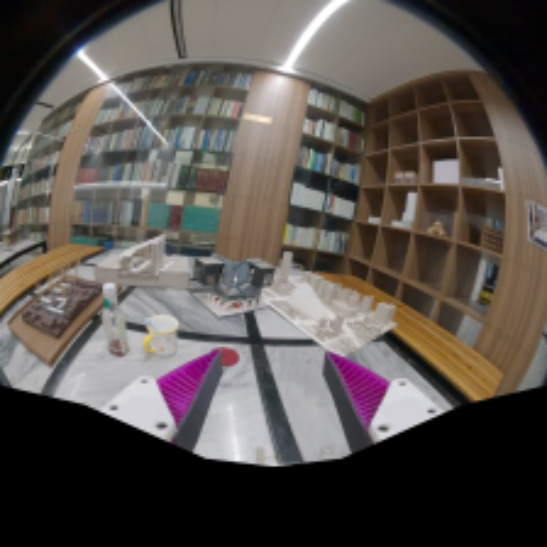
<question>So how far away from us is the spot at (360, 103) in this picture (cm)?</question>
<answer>Roughly 222.9 cm.</answer>
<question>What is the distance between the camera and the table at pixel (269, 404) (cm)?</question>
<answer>Roughly 44.0 cm.</answer>
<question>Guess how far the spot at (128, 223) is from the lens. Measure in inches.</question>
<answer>Roughly 82.3 in.</answer>
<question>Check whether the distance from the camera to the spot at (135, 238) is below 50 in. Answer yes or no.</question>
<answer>No.</answer>
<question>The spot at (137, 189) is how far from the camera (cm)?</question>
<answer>Roughly 201.1 cm.</answer>
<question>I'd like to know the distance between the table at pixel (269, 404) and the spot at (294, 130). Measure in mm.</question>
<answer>Roughly 2721 mm.</answer>
